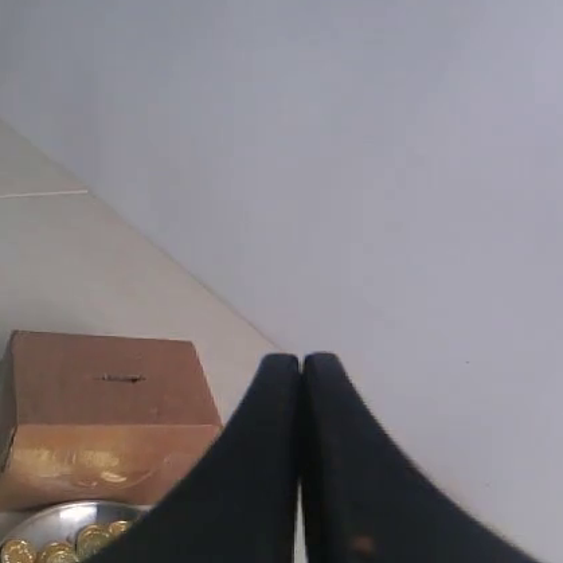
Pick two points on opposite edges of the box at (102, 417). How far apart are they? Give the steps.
True size ≈ 15.8 cm
Endpoints: (102, 336), (102, 499)
Size in pixels = 499 - 336 = 163 px
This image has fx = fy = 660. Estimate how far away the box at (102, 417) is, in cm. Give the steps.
Distance = focal length · true size / size in pixels = 660 · 15.8 / 163 = 64.0 cm
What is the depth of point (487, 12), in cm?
74.7
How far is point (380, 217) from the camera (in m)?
0.867
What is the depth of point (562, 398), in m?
0.756
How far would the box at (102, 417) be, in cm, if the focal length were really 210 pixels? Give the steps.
Distance = focal length · true size / size in pixels = 210 · 15.8 / 163 = 20.4 cm
